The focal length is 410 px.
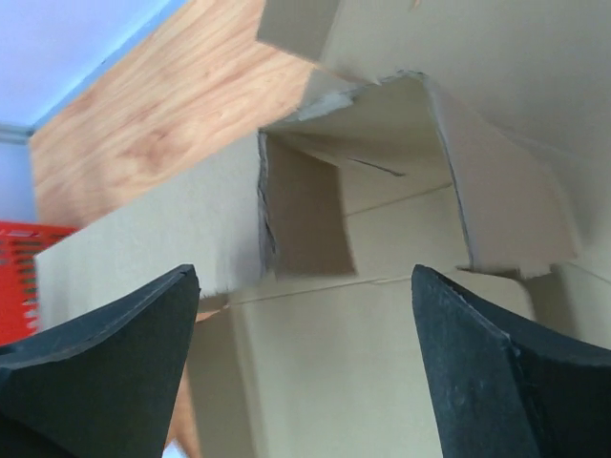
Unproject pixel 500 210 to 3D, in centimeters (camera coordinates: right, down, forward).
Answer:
(7.3, -0.7, 15.3)

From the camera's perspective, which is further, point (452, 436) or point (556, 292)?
point (556, 292)

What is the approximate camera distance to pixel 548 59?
255 millimetres

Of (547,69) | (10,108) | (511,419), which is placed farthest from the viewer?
(10,108)

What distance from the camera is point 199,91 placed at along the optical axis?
1.542 ft

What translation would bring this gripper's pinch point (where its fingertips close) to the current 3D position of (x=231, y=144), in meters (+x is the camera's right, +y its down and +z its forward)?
(-0.024, -0.052, 0.021)

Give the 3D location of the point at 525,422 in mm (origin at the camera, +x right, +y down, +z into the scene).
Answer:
(39, 34, 72)

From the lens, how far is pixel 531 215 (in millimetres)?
190

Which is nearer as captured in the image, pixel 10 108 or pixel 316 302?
pixel 316 302

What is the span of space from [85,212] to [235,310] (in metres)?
0.38

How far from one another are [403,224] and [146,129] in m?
0.39

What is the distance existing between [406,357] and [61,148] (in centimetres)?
68.6

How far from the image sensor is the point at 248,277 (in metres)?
0.16

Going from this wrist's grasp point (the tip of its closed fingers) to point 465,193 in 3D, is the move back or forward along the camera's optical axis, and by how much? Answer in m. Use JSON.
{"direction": "back", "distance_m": 0.025}

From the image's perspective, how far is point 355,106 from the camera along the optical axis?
5.47 inches

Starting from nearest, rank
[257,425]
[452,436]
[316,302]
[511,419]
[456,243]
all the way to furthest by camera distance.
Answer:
[511,419]
[452,436]
[456,243]
[316,302]
[257,425]

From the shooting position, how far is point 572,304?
252 millimetres

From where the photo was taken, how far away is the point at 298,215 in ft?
0.56

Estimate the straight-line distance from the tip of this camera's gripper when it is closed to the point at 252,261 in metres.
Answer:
0.02

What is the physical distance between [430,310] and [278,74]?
1.071 feet

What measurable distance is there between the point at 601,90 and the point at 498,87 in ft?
0.19

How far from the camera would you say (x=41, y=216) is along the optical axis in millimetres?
778

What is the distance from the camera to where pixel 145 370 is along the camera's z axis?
0.335 feet

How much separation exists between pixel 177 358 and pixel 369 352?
9.51 inches

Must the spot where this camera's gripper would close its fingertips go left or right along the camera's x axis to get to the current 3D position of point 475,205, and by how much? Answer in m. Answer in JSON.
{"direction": "right", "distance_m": 0.061}

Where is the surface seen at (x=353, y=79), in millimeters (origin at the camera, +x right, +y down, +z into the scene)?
(41, -126, 343)
